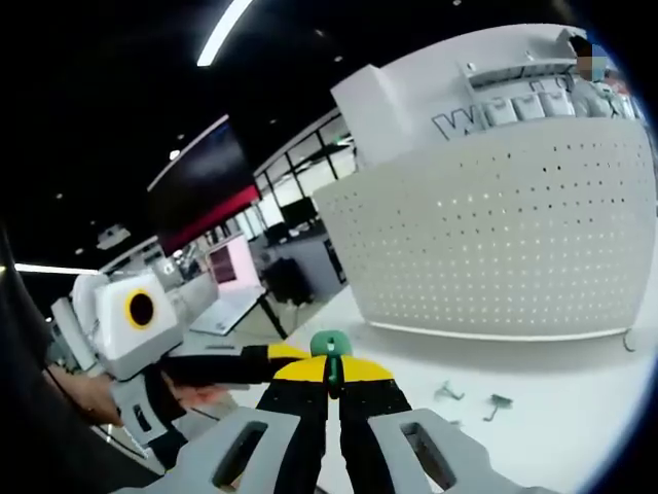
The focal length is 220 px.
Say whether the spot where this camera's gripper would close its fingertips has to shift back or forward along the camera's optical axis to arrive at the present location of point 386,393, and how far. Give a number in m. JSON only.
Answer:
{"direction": "back", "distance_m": 0.059}

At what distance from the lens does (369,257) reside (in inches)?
18.06

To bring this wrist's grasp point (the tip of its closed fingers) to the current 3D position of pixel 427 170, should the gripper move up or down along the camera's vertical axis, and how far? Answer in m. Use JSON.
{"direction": "up", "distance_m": 0.184}

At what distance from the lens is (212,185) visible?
2.142 feet

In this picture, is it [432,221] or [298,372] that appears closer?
[298,372]

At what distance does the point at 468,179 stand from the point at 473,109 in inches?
100.38

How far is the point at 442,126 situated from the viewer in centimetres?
204.8

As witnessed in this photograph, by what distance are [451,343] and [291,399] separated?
1.410 ft

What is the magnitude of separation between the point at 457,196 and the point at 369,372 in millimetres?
292

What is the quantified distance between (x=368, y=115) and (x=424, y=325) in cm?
272.6

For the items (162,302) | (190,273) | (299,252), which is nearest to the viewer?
(162,302)

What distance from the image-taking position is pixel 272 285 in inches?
112.39

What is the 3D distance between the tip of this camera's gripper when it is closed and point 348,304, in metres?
0.602

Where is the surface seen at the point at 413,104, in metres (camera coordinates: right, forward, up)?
(1.010, 2.112, 1.879)

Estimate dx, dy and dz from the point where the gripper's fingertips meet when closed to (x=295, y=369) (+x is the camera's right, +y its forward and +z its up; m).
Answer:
(-0.028, -0.041, 0.004)

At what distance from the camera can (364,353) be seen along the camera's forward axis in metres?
0.466

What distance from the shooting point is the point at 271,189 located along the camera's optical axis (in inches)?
206.42

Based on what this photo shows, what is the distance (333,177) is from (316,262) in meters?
2.186

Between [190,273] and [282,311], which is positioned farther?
[190,273]

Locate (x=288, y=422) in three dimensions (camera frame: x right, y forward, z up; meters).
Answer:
(-0.014, 0.051, -0.051)

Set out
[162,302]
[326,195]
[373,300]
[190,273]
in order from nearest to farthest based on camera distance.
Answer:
[162,302], [326,195], [373,300], [190,273]

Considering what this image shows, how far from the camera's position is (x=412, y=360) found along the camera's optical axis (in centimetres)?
38.6

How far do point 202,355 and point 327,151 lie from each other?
421.4 centimetres

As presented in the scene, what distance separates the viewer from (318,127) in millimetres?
3602

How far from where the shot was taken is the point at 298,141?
4.052 meters

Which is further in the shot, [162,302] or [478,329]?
[478,329]

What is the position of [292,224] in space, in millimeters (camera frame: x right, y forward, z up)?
(-586, 3113, 436)
